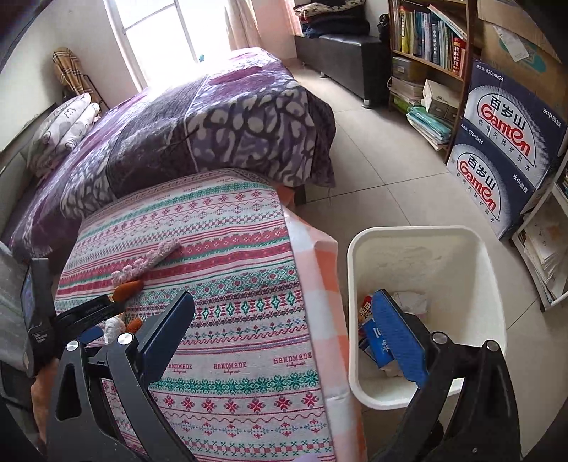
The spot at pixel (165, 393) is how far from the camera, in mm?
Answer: 186 millimetres
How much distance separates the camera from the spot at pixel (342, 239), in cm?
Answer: 57.7 centimetres
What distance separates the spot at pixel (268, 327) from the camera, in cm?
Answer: 22.6 centimetres
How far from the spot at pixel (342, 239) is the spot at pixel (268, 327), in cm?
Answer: 40.2 centimetres
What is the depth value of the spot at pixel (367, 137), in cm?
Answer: 83.6 centimetres
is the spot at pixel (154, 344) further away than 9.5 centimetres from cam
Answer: Nope
